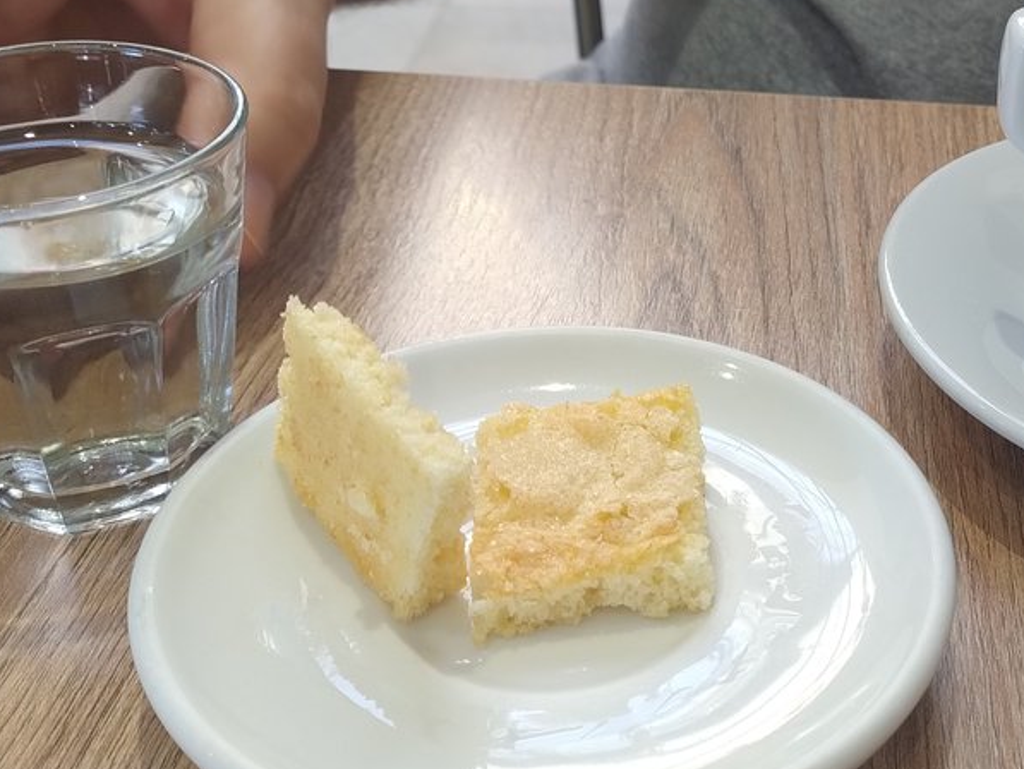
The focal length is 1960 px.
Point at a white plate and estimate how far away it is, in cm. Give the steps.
Pixel: (553, 690)
Endpoints: (151, 690), (949, 579)
Apparent size = √((949 - 151)² + (690 - 579)²) = 806 px
Real size ≈ 12.6 cm
Distance = focal length × real size / apparent size = 1960 × 12.6 / 806 = 30.6 cm
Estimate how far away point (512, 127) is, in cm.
48.7
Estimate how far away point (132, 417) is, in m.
0.36
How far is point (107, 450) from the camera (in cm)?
36.1
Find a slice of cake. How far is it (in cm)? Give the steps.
Pixel: (371, 460)
Endpoints: (292, 297), (439, 601)
Apparent size = √((439 - 292)² + (601 - 297)²) = 338 px
Real size ≈ 5.6 cm
Distance = focal length × real size / apparent size = 1960 × 5.6 / 338 = 32.5 cm
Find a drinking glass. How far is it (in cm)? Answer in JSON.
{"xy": [55, 263], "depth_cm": 34.5}
